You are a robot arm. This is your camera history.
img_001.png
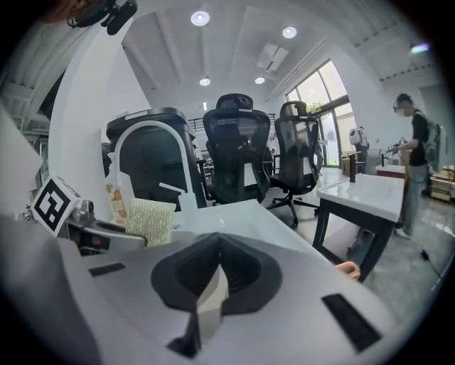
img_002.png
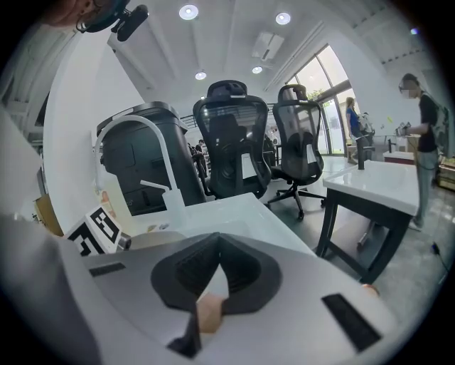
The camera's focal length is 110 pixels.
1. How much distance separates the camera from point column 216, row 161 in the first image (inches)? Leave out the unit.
29.1
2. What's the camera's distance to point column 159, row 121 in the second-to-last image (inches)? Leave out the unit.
19.3
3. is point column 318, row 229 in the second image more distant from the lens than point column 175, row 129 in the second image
Yep
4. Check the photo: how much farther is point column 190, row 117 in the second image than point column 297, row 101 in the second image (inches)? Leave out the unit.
156.8
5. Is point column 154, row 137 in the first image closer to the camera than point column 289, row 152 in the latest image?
Yep
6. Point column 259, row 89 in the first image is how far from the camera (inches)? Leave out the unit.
175.3
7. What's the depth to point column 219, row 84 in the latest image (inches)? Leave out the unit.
21.4
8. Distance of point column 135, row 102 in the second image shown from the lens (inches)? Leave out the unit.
67.8
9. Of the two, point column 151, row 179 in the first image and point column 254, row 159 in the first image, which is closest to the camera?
point column 151, row 179 in the first image
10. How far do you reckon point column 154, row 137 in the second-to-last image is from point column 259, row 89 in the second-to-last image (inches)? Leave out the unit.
253.3
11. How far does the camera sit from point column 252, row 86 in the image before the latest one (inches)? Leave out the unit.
169.8
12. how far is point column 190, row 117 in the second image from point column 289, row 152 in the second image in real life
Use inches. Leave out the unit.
204.7
